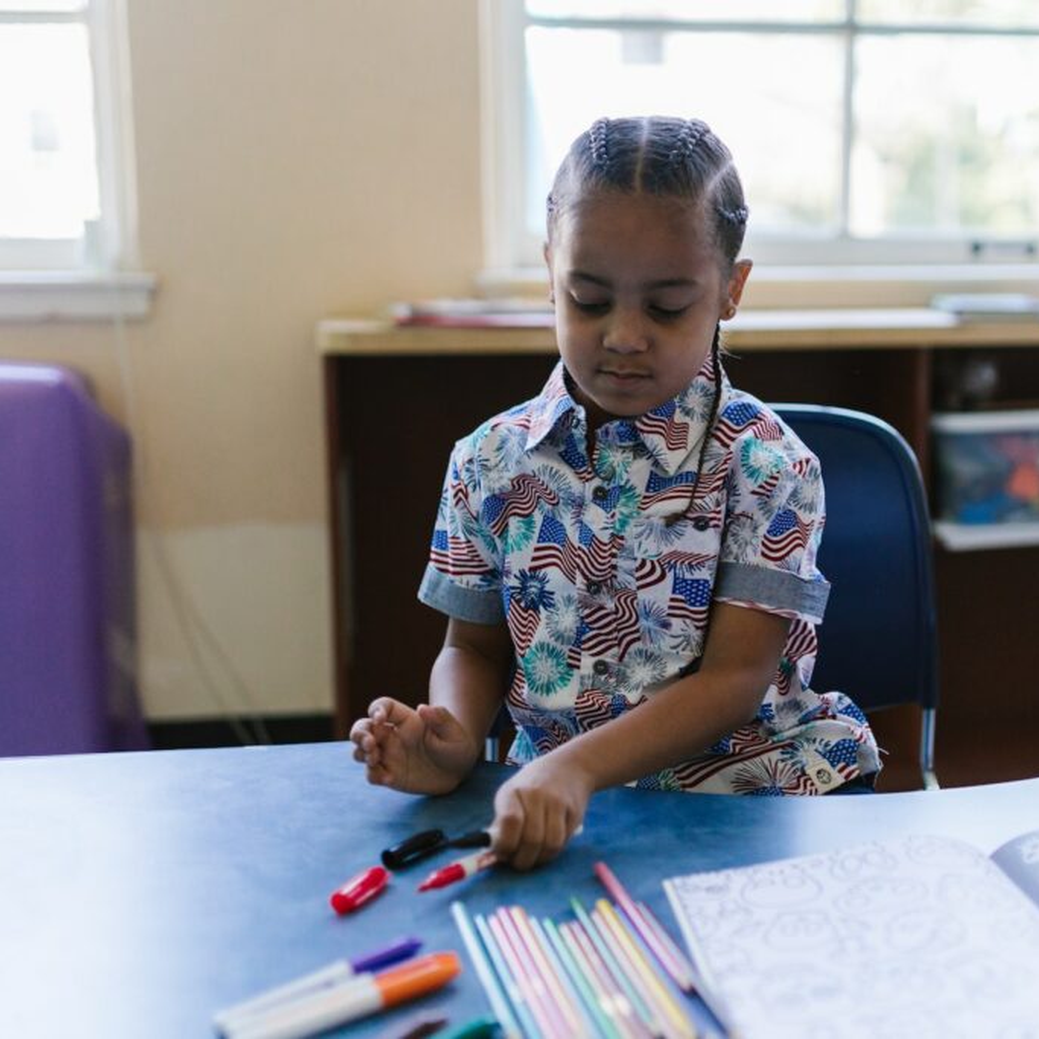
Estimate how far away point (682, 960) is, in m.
0.60
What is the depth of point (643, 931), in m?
0.64
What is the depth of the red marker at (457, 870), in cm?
71.7
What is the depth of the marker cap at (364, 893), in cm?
69.1
